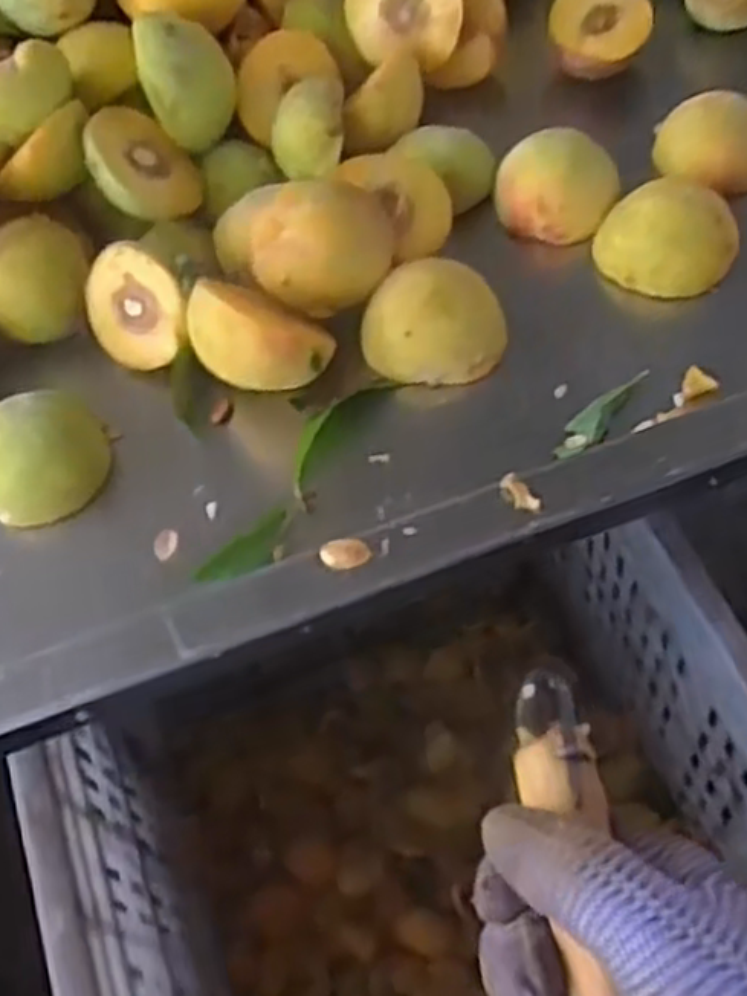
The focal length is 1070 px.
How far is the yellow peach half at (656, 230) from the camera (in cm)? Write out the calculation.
Endpoints: (591, 242), (740, 241)
Real size ~ 7.2 cm
Size in pixels = sqrt((740 - 591)**2 + (242 - 241)**2) = 149 px
Distance = focal length * real size / size in pixels = 1070 * 7.2 / 149 = 51.7 cm
